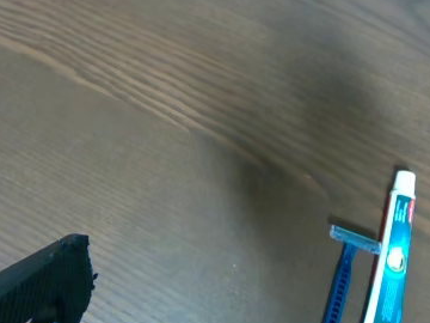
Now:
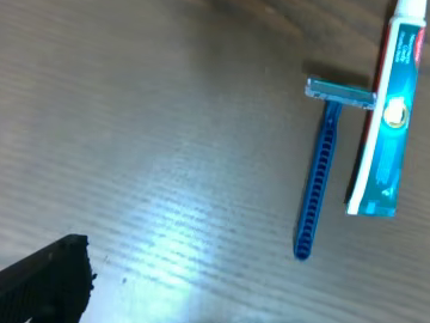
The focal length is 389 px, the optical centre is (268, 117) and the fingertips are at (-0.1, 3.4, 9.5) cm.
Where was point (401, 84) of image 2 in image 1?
[400, 237]
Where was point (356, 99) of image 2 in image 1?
[366, 245]
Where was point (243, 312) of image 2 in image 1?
out of view
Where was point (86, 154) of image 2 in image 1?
[158, 263]
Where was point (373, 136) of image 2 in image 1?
[379, 277]
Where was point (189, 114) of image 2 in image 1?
[242, 242]
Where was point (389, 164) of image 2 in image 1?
[392, 303]
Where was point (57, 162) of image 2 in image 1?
[135, 265]
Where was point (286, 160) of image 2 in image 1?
[310, 290]
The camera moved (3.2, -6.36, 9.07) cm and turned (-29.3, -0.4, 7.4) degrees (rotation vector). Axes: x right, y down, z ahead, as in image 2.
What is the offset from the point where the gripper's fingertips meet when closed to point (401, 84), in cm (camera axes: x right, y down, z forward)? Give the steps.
In image 1: (400, 237)
Lens distortion: small
Without the rotation = (400, 237) rotated by (29.3, 0.4, -7.4) degrees = (403, 16)
Parallax in y = 16 − 84 = -68 px
Pixels from centre = 16 − 117 = -101 px
Depth = (focal length × move down − pixels from centre × move ahead) / parallax = (389 × (-6.36) − (-101) × 9.07) / (-68) = (-2474.04 − (-916.07)) / (-68) = -1557.97 / (-68) = 22.9 cm
Right of the camera = (x − centre x) × depth / focal length = (401 − 268) × 22.9 / 389 = 7.8 cm
Down from the camera = (y − centre y) × depth / focal length = (84 − 117) × 22.9 / 389 = -1.9 cm
From the fingertips = (right, down, depth) − fingertips = (7.8, -1.9, 22.9) − (-0.1, 3.4, 9.5) = (7.9, -5.3, 13.4) cm
Would closing now pinch that exact spot? no
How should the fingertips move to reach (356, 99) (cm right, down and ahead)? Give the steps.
In image 1: (366, 245)
Lens distortion: small
Without the rotation = (366, 245) rotated by (29.3, 0.4, -7.4) degrees = (369, 28)
Parallax in y = 28 − 99 = -71 px
Pixels from centre = 28 − 117 = -89 px
Depth = (focal length × move down − pixels from centre × move ahead) / parallax = (389 × (-6.36) − (-89) × 9.07) / (-71) = (-2474.04 − (-807.23)) / (-71) = -1666.81 / (-71) = 23.5 cm
Right of the camera = (x − centre x) × depth / focal length = (356 − 268) × 23.5 / 389 = 5.3 cm
Down from the camera = (y − centre y) × depth / focal length = (99 − 117) × 23.5 / 389 = -1.1 cm
From the fingertips = (right, down, depth) − fingertips = (5.3, -1.1, 23.5) − (-0.1, 3.4, 9.5) = (5.4, -4.5, 14.0) cm
Would closing now pinch that exact spot? no
